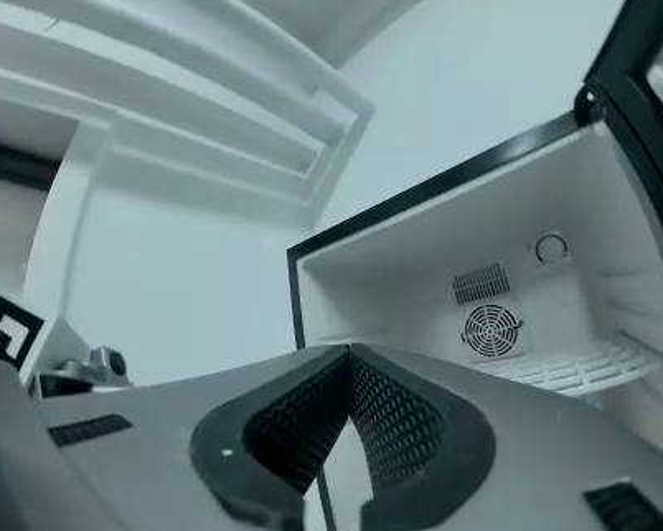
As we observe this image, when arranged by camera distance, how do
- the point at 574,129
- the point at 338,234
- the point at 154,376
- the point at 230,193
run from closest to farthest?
the point at 574,129
the point at 338,234
the point at 154,376
the point at 230,193

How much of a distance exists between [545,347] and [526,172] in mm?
277

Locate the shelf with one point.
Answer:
(581, 371)

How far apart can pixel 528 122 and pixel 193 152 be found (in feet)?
4.01

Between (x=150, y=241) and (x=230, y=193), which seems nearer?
(x=150, y=241)

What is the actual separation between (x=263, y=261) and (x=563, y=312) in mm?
960

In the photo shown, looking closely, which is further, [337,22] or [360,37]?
[337,22]

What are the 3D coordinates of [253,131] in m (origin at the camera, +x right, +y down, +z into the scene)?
(-0.375, -0.610, 1.022)

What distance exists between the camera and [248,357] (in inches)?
32.75

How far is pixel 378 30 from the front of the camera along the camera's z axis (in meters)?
1.01

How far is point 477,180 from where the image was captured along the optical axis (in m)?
0.19

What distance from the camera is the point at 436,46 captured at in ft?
2.44

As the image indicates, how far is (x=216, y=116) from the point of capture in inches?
35.47

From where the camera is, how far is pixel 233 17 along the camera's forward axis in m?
0.52

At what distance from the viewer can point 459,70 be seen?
2.213ft

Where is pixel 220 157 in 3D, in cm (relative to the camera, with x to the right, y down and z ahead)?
(-50.2, -46.3, 98.9)

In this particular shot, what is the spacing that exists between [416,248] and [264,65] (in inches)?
41.76

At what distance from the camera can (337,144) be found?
1128 millimetres
